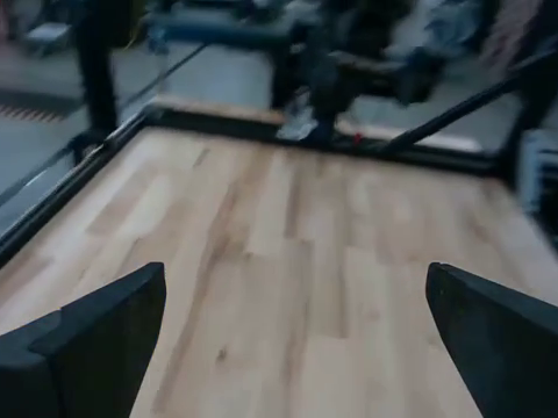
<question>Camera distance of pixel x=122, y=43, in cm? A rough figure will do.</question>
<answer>330 centimetres or so.</answer>
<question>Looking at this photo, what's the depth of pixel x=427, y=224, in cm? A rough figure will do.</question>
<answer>Close to 60 centimetres.</answer>
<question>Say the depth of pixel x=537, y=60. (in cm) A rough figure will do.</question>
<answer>I'd say 63 centimetres.</answer>
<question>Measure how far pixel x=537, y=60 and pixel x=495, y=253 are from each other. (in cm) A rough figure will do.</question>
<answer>Roughly 34 centimetres in a straight line.</answer>
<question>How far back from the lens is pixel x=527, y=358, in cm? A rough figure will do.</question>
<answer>Pixel x=527, y=358 sits about 7 centimetres away.</answer>
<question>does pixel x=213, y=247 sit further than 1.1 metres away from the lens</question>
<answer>No</answer>
